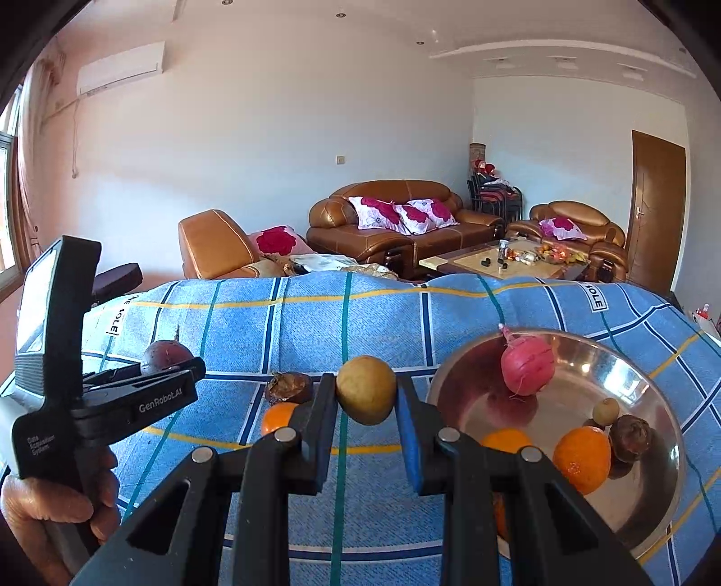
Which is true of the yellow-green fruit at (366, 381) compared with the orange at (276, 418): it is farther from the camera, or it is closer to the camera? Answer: closer
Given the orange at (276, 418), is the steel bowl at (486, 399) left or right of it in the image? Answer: right
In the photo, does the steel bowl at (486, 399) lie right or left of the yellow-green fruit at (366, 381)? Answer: right
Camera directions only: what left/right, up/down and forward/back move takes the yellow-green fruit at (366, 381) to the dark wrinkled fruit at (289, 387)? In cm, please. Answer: left: 6.1 cm, then down: 3.4 cm, then forward: 10.6 cm
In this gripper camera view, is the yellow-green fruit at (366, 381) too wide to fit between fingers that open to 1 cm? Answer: yes
